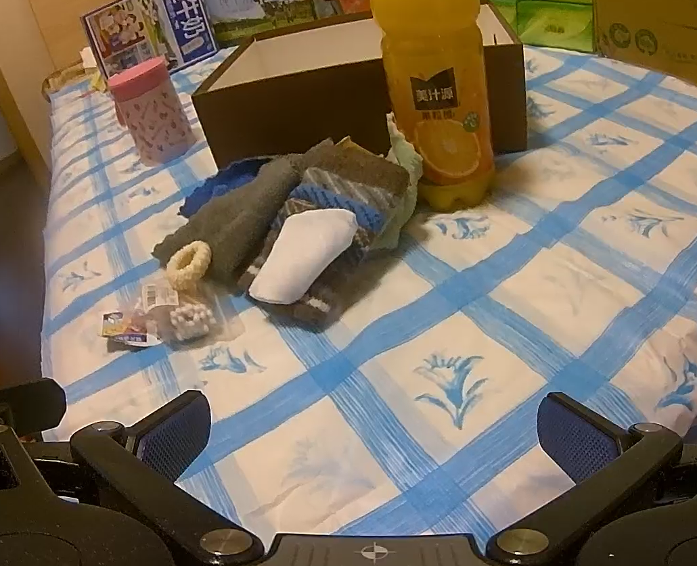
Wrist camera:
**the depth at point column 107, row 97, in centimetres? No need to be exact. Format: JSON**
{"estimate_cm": 108}

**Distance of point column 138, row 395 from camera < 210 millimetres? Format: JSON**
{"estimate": false}

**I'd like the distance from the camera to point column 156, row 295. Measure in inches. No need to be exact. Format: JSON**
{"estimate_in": 16}

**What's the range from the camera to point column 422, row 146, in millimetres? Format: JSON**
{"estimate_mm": 419}

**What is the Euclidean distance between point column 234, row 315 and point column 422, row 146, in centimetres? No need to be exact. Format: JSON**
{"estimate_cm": 21}

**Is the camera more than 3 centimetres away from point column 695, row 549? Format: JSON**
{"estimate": true}

